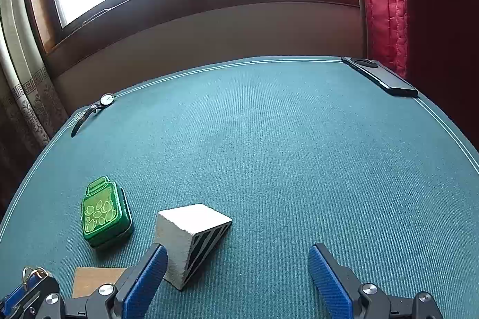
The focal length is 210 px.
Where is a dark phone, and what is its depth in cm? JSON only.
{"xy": [380, 77], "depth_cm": 26.5}
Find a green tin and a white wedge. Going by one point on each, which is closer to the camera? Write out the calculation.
Green tin: pixel (104, 216), depth: about 13.9 cm
White wedge: pixel (182, 231), depth: about 11.1 cm
Depths: 11.1 < 13.9
Closer to the camera: white wedge
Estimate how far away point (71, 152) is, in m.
0.269
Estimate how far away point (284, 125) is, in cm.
20.8
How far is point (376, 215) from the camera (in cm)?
13.0
